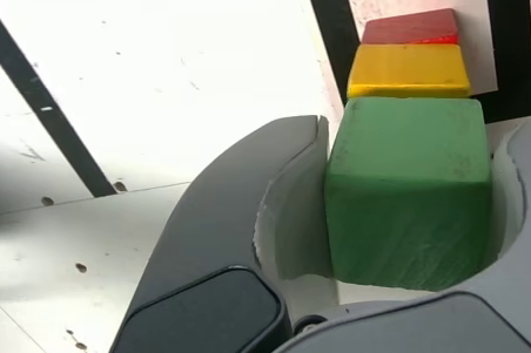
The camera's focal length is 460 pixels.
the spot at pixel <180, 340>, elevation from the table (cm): 18.6
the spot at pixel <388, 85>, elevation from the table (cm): 7.9
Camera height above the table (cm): 22.2
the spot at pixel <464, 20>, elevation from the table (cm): 0.0
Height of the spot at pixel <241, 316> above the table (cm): 18.1
